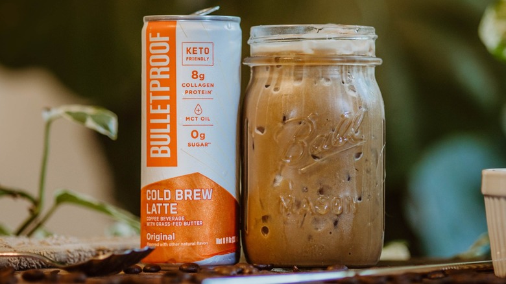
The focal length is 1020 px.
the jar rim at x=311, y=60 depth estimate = 545 mm.
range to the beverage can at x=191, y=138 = 544 mm.
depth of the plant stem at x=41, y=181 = 733 mm.
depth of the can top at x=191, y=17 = 546 mm.
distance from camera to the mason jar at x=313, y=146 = 536 mm.
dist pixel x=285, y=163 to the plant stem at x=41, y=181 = 258 mm.
